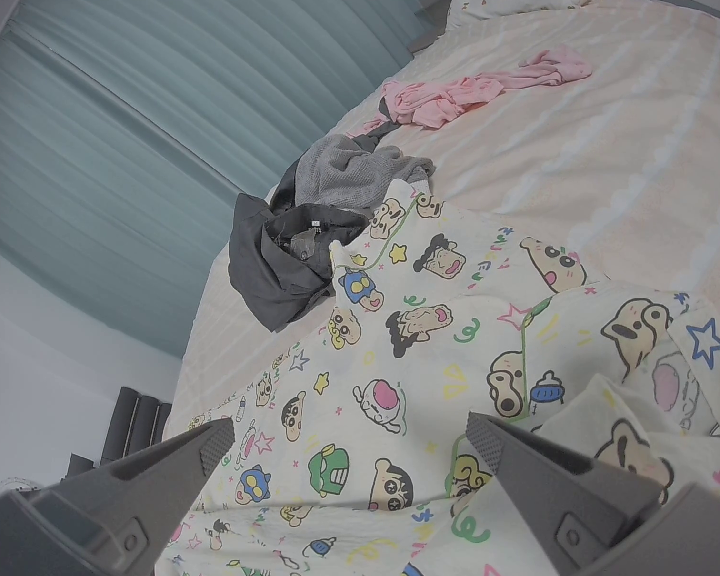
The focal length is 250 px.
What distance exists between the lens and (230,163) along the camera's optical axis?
1.202 meters

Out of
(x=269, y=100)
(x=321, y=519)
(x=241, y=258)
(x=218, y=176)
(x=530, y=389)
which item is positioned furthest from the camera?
(x=218, y=176)

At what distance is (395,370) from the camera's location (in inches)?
7.76

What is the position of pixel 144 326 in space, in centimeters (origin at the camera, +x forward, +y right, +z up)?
(161.2, -181.9, -31.3)

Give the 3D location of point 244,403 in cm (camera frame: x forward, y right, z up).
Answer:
(31.8, -17.0, -17.1)

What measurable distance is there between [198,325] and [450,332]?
0.864 metres

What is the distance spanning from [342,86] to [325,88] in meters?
0.092

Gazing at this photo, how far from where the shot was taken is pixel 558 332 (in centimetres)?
12.3

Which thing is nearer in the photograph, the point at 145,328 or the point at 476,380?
the point at 476,380

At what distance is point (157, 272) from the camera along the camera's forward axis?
143.8 cm

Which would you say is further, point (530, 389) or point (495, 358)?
point (495, 358)

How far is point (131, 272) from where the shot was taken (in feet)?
4.435

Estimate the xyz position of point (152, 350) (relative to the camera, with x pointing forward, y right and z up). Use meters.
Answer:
(1.752, -1.886, -0.554)

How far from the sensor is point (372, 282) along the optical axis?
266mm

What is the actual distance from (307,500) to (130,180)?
1.796 m

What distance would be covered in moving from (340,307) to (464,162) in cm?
23.5

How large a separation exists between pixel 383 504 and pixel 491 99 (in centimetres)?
52.3

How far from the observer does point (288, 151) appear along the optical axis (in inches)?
50.42

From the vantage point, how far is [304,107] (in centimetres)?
116.2

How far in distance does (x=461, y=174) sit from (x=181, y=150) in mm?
1511

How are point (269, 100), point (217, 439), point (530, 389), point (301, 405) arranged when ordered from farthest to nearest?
1. point (269, 100)
2. point (301, 405)
3. point (530, 389)
4. point (217, 439)

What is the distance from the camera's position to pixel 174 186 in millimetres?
1176

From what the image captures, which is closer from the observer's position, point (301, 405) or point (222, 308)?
point (301, 405)
